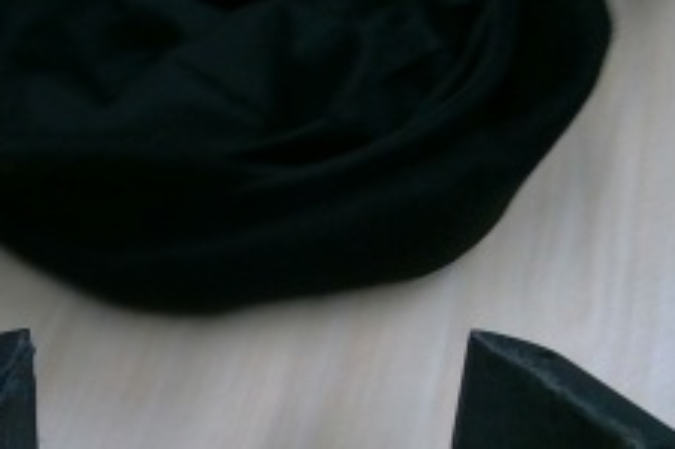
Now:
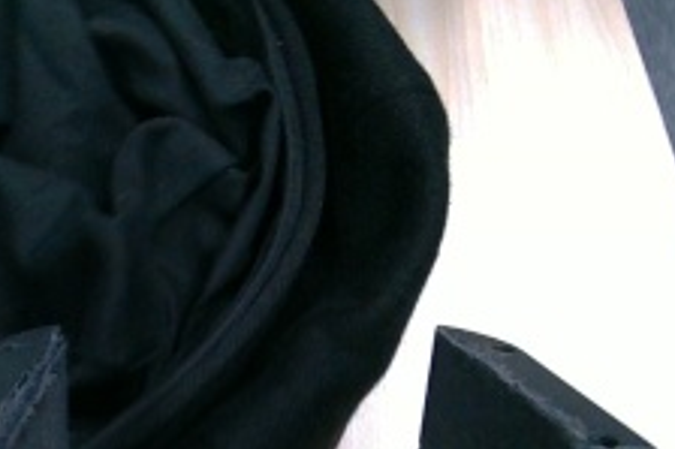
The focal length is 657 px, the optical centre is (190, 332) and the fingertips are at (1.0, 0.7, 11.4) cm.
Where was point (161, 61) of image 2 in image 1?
out of view
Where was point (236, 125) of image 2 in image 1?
[455, 18]
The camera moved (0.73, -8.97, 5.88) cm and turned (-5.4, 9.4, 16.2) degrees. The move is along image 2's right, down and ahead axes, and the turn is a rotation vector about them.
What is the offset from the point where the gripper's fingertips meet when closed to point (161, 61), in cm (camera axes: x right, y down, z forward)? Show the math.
Match in image 1: out of view, so can't triangulate
Depth by eye ≈ 17.8 cm
Right of the camera = (x - centre x) * depth / focal length = (161 - 190) * 17.8 / 657 = -0.8 cm
Down from the camera = (y - centre y) * depth / focal length = (61 - 332) * 17.8 / 657 = -7.3 cm
Offset = (right, down, depth) - fingertips = (-0.8, -7.3, 17.8) - (1.0, 0.7, 11.4) = (-1.8, -8.0, 6.4) cm
Between the fingers? no
